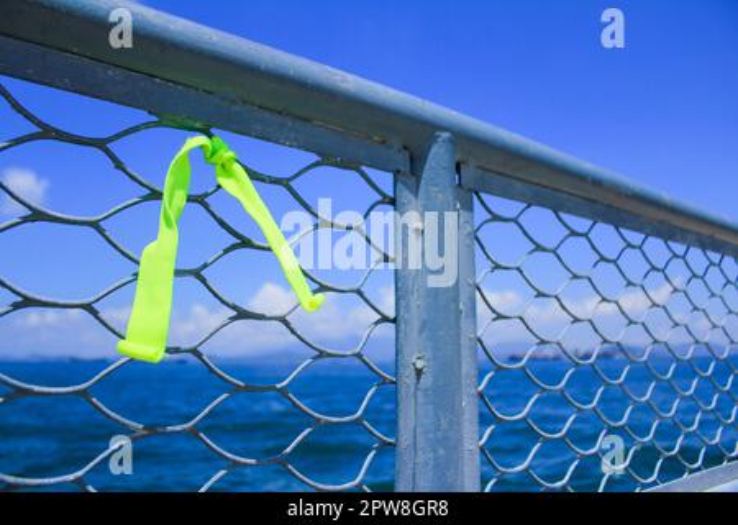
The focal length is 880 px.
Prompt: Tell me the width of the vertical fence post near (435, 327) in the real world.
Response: 7.0 centimetres.

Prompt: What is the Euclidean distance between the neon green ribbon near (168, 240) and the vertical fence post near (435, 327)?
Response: 26.4 centimetres.

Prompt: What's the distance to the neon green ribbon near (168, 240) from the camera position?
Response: 67.9 centimetres.

